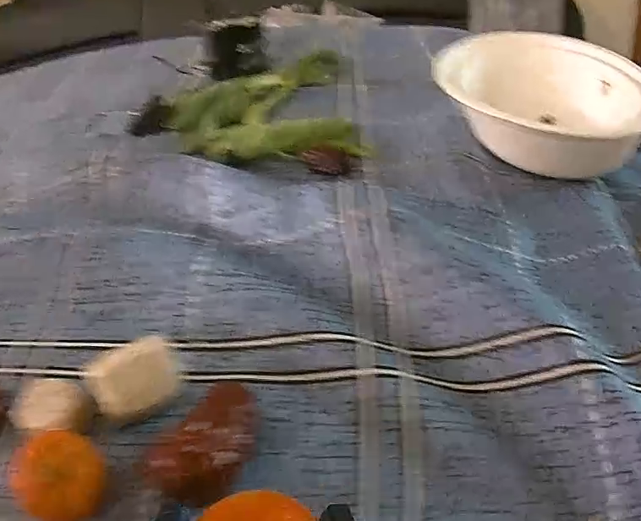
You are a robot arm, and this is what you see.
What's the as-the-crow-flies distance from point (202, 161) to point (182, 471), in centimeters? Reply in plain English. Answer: Straight-line distance, point (202, 161) to point (182, 471): 19.0 cm.
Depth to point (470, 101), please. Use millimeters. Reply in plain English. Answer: Point (470, 101) appears at a camera distance of 282 mm.
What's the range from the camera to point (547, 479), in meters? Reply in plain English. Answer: Measured from the camera, point (547, 479) is 0.149 m away.
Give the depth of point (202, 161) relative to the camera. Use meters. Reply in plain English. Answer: From the viewpoint of this photo, point (202, 161) is 0.286 m away.
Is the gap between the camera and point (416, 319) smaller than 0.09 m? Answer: no
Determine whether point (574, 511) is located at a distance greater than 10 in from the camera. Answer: no
